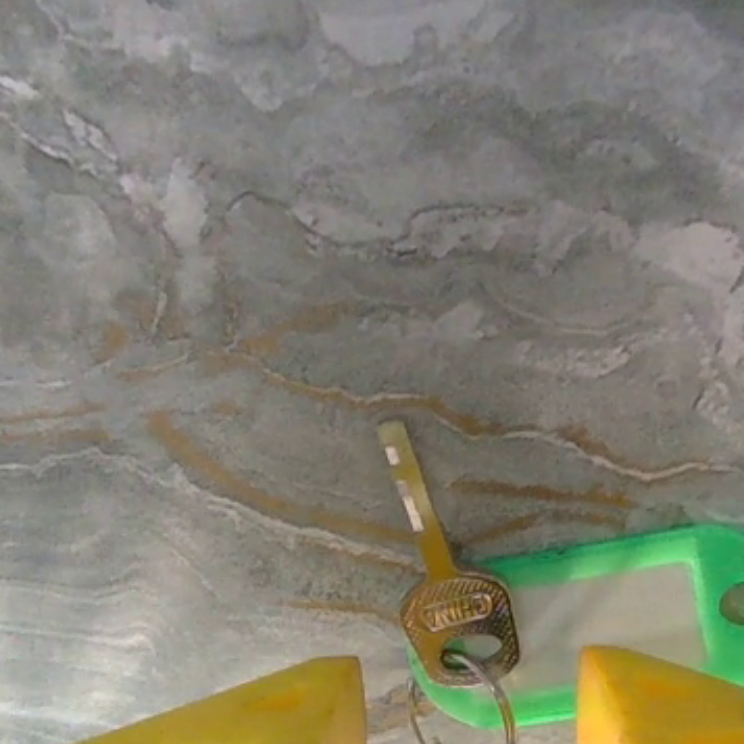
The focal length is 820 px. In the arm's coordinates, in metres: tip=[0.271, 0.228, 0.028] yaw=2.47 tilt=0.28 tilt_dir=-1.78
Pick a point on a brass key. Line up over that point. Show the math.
Brass key: at (457, 603)
Going straight down, the gripper lands at: (480, 652)
Offset right in the image: about -0.003 m
Offset up in the image: about 0.007 m
Image right, in the arm's axes = (cos(yaw), sin(yaw)) = (cos(2.47), sin(2.47)) = (-0.783, 0.622)
Image up, in the arm's axes = (-sin(yaw), cos(yaw)) = (-0.622, -0.783)
Move = offset right * image right + offset up * image up = -0.003 * (-0.783, 0.622) + 0.007 * (-0.622, -0.783) = (-0.002, -0.007) m
Goal = tip + move = (0.271, 0.228) + (-0.002, -0.007) = (0.269, 0.221) m
Length of the move = sqrt((-0.002)^2 + (-0.007)^2) = 0.007 m
Already lined up (within 0.02 m)? 0.007 < 0.02, so yes
